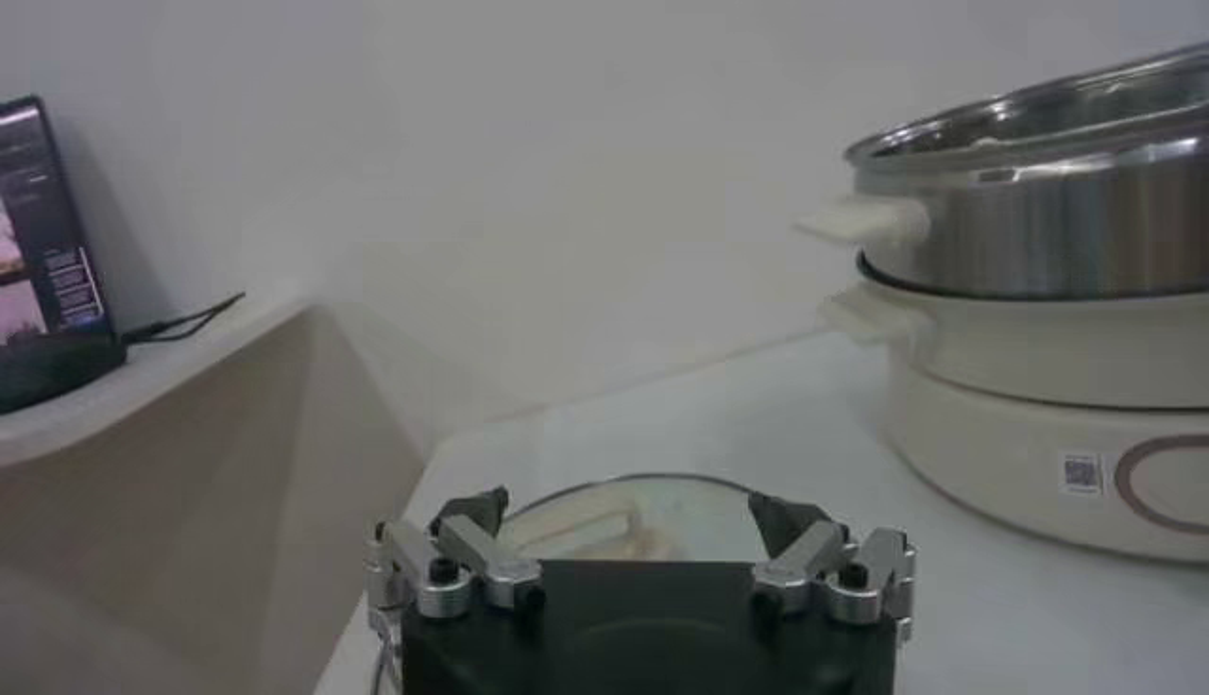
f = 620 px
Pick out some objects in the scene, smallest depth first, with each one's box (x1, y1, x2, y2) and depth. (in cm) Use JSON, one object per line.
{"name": "stainless steel steamer pot", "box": [801, 43, 1209, 300], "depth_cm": 25.8}
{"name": "white electric cooker", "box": [801, 45, 1209, 561], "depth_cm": 28.3}
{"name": "glass pot lid", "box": [497, 474, 767, 563], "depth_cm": 41.2}
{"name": "black tablet", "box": [0, 96, 113, 353], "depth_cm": 60.9}
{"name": "black cable", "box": [121, 293, 246, 346], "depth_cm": 64.6}

